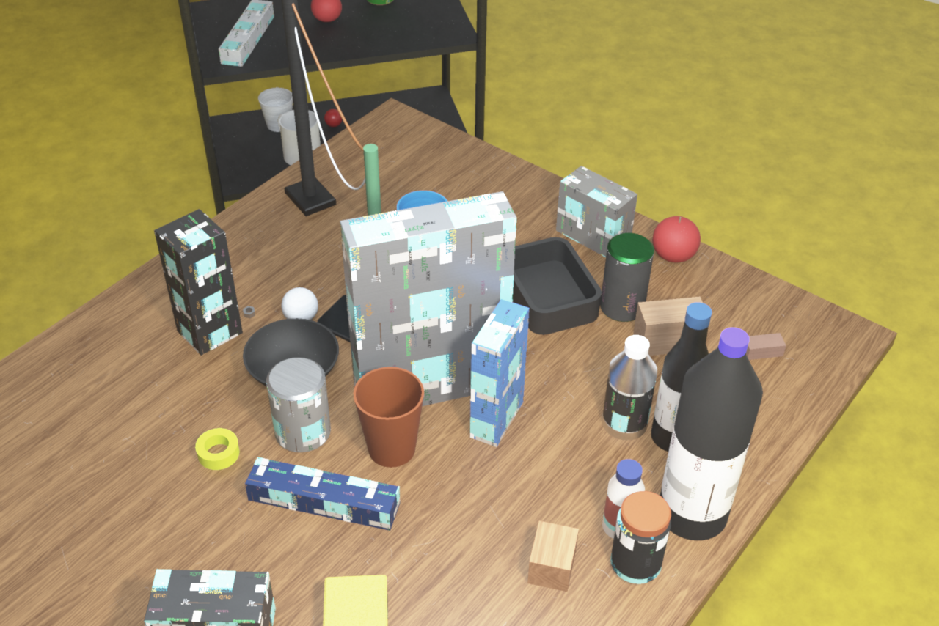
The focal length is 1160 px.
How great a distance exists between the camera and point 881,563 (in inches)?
90.70

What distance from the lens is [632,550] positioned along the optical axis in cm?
133.5

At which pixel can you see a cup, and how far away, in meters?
(389, 402), 1.514 meters

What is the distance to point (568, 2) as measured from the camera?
387.9 centimetres

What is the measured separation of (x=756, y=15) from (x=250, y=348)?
275.0 centimetres

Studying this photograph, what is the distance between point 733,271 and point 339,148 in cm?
70.1

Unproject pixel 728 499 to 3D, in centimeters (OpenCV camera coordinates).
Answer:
(31.0, 22.3, 138.7)

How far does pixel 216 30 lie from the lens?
2.524 m

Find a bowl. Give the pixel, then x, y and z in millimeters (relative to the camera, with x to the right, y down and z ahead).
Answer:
(289, 344), at (-256, 45, 1649)

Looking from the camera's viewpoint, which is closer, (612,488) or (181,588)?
(181,588)

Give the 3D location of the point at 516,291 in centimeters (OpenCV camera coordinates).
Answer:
(6.9, -3.2, 170.0)

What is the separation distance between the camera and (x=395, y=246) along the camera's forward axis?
4.494 feet

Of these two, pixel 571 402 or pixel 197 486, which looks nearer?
pixel 197 486

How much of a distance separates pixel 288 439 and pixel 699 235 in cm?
70.3

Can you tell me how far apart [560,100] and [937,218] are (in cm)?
111.1

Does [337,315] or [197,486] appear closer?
[197,486]

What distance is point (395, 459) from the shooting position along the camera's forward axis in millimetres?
1490

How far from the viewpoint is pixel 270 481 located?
1.441 metres

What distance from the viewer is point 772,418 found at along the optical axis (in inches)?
61.93
